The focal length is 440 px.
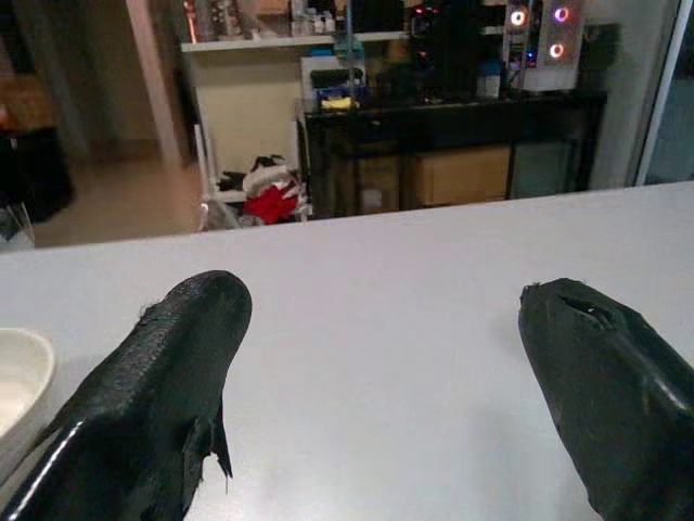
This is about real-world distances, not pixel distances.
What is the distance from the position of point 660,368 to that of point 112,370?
0.079 meters

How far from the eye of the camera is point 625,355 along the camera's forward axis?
0.225ft

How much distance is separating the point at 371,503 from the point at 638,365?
20.8 centimetres

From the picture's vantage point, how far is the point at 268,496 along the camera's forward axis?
0.241 metres

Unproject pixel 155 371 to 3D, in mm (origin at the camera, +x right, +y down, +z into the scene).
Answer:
(-27, 16, 62)

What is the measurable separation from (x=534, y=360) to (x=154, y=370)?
7.3 centimetres

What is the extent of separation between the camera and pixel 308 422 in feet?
0.929

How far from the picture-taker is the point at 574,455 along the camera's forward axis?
7.9 centimetres

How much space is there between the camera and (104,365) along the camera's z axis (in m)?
0.063

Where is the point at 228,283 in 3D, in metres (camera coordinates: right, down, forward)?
(-0.026, 0.005, 0.094)

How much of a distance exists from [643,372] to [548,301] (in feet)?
0.084

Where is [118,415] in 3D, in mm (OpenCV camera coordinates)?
(-29, 19, 56)

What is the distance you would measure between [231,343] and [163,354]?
0.023m

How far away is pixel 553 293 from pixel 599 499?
0.036 m

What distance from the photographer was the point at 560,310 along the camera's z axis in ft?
0.276

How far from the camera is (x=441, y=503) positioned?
0.234 metres

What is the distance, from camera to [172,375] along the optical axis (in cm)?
6.4

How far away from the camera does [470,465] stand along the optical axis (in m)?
0.251
